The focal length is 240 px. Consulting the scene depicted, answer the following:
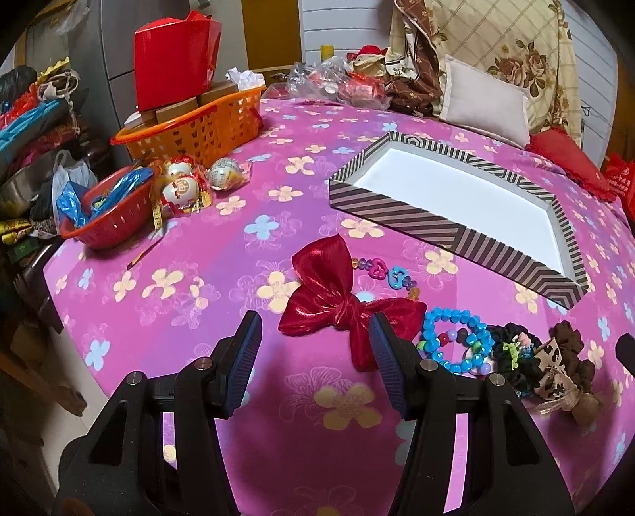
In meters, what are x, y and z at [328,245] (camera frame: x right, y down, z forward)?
(0.010, -0.010, 0.178)

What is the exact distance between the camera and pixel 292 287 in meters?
0.208

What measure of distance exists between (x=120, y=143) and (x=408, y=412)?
18.30 inches

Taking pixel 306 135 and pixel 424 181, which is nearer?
pixel 424 181

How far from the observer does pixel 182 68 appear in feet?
0.874

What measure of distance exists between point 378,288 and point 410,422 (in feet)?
0.369

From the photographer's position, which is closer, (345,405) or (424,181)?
(345,405)

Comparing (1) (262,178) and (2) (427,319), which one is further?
(1) (262,178)

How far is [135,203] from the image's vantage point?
24.0cm

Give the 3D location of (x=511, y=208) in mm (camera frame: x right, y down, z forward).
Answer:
(300, -79, 277)

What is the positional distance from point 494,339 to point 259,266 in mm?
213

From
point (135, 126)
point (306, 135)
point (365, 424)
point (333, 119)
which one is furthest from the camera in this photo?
point (333, 119)

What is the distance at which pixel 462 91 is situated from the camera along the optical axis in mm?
667

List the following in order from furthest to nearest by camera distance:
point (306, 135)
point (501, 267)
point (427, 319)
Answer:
point (306, 135) > point (501, 267) > point (427, 319)

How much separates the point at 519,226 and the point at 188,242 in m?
0.432

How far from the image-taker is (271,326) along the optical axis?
0.184m

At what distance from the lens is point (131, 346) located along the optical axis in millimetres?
167

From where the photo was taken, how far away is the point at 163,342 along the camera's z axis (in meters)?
0.172

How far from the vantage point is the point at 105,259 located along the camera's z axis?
0.246 m

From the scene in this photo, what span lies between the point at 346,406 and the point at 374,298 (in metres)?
0.090

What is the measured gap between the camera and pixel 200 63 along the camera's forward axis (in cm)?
29.1

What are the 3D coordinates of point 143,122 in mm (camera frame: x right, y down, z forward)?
(-291, -234, 291)

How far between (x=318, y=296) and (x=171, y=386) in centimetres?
12.5
